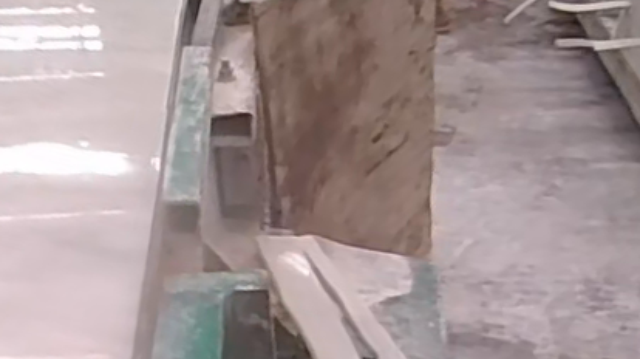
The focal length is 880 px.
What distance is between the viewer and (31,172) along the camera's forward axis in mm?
957

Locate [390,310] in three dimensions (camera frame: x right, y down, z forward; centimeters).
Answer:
(10.8, 20.0, 134.5)

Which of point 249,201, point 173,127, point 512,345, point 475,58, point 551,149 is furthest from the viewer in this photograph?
point 475,58

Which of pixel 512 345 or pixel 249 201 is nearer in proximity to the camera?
pixel 249 201

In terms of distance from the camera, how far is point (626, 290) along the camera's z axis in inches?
74.21

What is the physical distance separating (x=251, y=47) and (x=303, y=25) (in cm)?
10.1

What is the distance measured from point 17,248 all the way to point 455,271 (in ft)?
4.09

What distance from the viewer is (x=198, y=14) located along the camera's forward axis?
50.83 inches

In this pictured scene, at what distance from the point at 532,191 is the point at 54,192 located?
59.19 inches

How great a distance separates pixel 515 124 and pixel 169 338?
6.170ft

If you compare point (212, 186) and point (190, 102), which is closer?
point (190, 102)

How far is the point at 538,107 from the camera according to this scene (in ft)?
8.43

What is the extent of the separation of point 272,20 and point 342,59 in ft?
0.74

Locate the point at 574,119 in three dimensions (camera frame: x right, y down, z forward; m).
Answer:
(0.721, -0.169, 2.491)

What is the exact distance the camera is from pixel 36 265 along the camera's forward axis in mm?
823

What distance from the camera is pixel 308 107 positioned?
1.45 metres

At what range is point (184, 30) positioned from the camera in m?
1.28

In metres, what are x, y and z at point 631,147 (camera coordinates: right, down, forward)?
(0.828, -0.084, 2.333)

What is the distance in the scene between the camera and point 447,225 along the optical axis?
206.9 centimetres

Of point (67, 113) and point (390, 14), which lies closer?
point (67, 113)

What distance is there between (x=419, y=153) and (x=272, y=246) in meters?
0.54

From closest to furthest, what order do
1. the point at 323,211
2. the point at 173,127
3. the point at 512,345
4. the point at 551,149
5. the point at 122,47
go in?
the point at 173,127 < the point at 122,47 < the point at 323,211 < the point at 512,345 < the point at 551,149

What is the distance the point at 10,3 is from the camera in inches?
51.48
